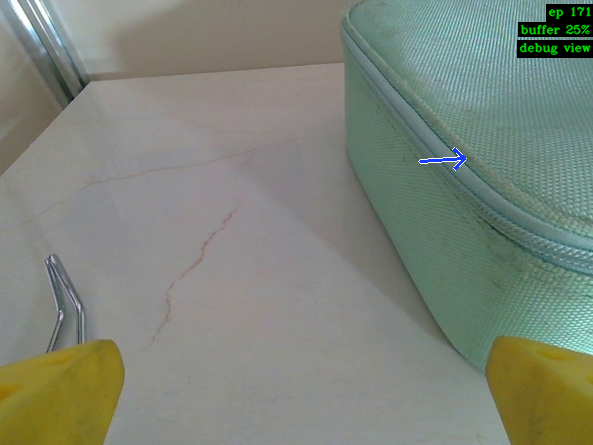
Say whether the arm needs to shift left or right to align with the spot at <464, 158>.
Right.
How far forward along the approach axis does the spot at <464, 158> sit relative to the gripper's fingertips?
Approximately 5.1 centimeters.
